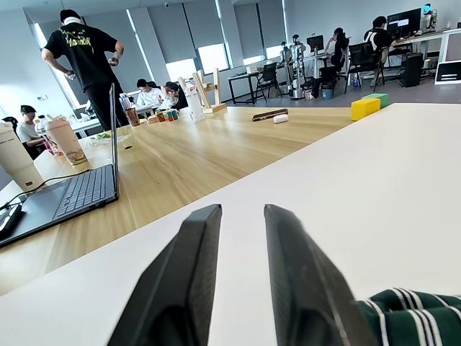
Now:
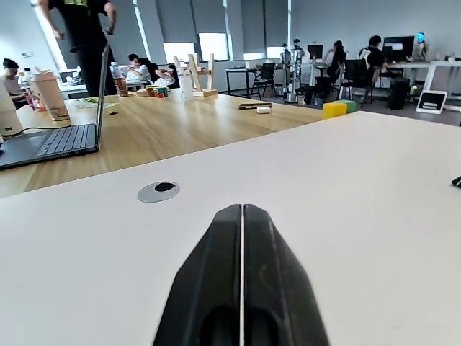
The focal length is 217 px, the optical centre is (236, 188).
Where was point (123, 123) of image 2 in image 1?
[139, 158]
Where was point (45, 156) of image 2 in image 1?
[66, 214]
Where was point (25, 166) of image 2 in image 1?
[47, 229]
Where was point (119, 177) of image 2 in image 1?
[145, 235]
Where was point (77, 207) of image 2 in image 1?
[103, 287]
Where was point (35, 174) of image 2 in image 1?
[58, 236]
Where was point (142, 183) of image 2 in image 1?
hidden
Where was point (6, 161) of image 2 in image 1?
[28, 227]
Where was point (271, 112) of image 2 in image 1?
[289, 119]
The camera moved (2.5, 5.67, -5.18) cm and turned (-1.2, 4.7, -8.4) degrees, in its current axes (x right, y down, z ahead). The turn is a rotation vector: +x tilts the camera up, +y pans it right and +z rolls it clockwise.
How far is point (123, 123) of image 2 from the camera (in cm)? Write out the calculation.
Match in image 1: (139, 158)
Lens distortion: small
With the camera's turn undone = (139, 158) rotated by (1.2, -4.7, 8.4) degrees = (123, 136)
Disparity in y = 136 - 123 = 13 px
Pixels from centre = 136 - 188 = -52 px
Depth = (focal length * move down - pixels from centre * move ahead) / disparity = (217 * 5.67 - (-52) * (-5.18)) / 13 = (1230.39 - 269.36) / 13 = 961.03 / 13 = 73.9 cm
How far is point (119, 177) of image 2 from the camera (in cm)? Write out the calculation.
Match in image 1: (145, 235)
Lens distortion: small
With the camera's turn undone = (145, 235) rotated by (1.2, -4.7, 8.4) degrees = (118, 216)
Disparity in y = 216 - 177 = 39 px
Pixels from centre = 216 - 188 = 28 px
Depth = (focal length * move down - pixels from centre * move ahead) / disparity = (217 * 5.67 - 28 * (-5.18)) / 39 = (1230.39 - (-145.04)) / 39 = 1375.43 / 39 = 35.3 cm
